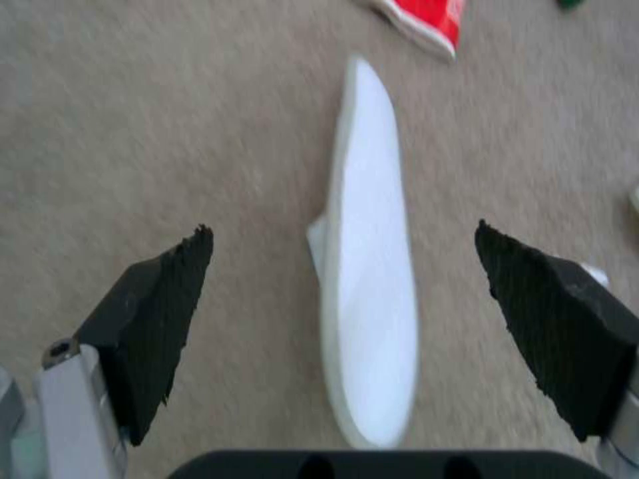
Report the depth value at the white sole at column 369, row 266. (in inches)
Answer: roughly 9.0 in
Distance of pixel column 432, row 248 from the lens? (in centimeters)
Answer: roughly 30.2 cm
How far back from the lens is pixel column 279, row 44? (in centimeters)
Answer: roughly 34.1 cm
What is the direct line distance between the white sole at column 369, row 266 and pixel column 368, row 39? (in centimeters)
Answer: roughly 24.8 cm
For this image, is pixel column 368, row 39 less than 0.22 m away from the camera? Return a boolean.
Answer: false
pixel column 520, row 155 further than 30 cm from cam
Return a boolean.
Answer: true
